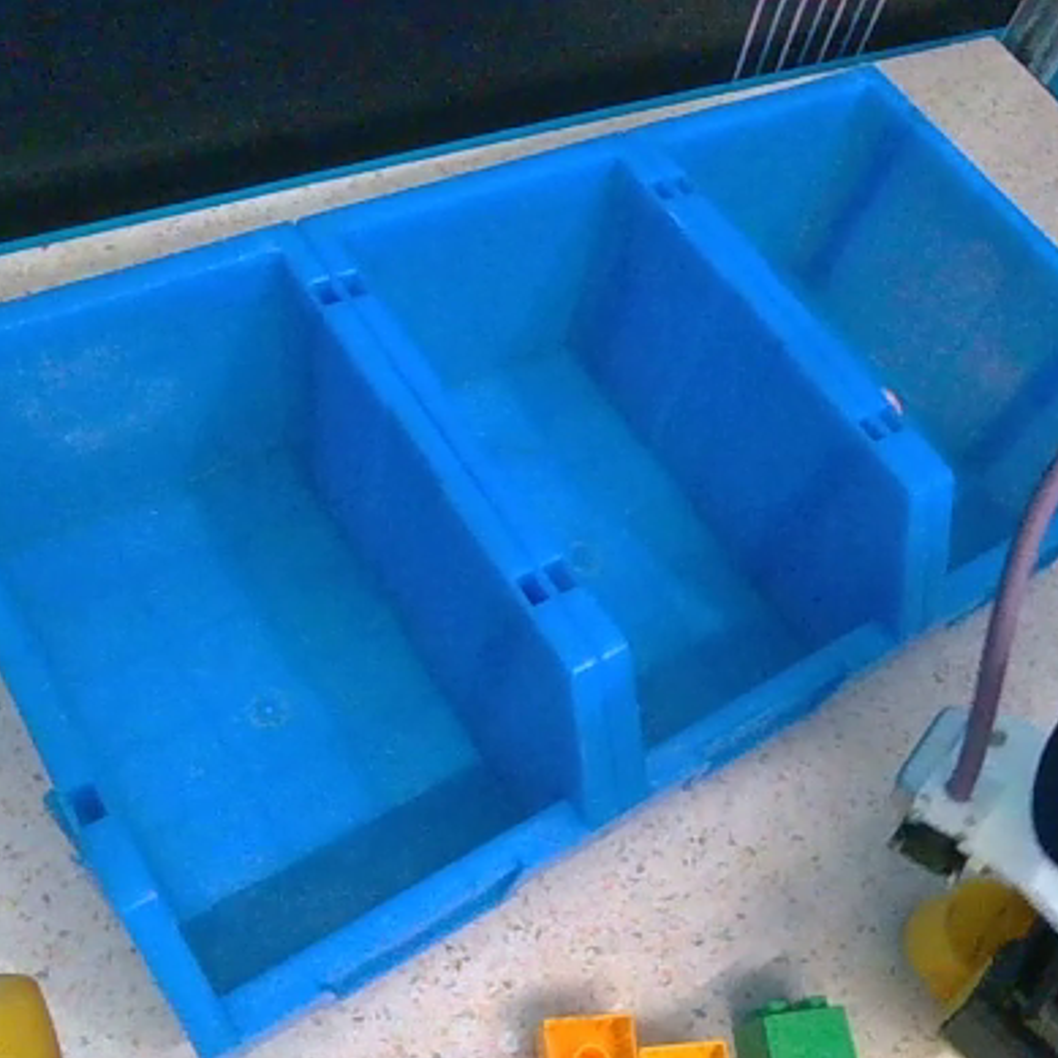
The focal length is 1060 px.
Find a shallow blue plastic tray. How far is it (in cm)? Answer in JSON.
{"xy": [393, 534], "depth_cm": 40.3}
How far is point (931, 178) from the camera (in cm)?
49.6
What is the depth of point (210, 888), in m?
0.38
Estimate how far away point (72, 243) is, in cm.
50.4
